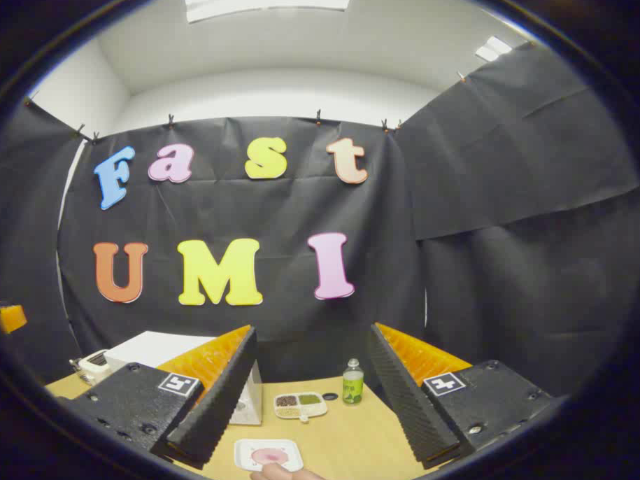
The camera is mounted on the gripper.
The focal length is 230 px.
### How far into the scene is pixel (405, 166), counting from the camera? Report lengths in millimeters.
I'd estimate 1072 mm.

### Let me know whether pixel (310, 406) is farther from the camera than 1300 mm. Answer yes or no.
No.

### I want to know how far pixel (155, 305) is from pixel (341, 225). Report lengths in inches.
About 36.5 in, straight-line.

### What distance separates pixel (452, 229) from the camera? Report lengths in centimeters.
80.4 cm, roughly.

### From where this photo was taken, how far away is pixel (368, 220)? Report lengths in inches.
Looks like 39.3 in.

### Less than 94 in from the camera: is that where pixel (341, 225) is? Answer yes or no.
Yes.

